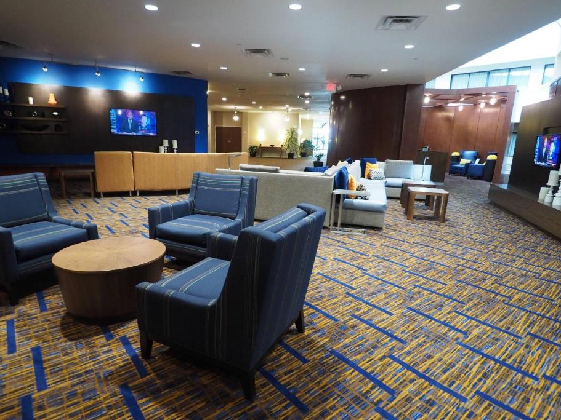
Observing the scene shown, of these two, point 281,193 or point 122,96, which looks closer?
point 281,193

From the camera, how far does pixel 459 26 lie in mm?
4641

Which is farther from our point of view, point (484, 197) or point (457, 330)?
point (484, 197)

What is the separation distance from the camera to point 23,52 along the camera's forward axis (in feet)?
22.4

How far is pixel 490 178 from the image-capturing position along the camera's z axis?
39.9 feet

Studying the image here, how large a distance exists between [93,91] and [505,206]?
32.0 feet

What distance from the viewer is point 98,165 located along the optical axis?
20.7 feet

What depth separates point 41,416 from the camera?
1483mm

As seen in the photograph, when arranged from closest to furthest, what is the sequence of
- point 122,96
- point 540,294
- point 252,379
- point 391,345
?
point 252,379 → point 391,345 → point 540,294 → point 122,96

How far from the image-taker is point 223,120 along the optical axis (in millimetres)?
19200

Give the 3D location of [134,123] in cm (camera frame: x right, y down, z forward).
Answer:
(-388, -229, 860)

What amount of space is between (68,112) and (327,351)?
8.65m

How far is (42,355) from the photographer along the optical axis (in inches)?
74.6

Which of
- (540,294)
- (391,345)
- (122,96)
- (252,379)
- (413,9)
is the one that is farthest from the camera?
(122,96)

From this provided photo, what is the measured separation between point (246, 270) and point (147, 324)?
78 centimetres

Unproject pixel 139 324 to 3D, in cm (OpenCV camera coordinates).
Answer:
(-80, 65, 183)

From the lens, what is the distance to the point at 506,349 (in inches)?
86.3

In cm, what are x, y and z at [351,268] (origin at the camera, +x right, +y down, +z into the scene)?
(73, 61, 342)

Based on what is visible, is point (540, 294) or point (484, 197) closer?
point (540, 294)

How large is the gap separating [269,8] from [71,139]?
644 cm

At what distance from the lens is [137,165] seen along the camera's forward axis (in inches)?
260

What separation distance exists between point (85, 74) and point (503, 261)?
30.6ft

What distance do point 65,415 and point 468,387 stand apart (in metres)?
2.06
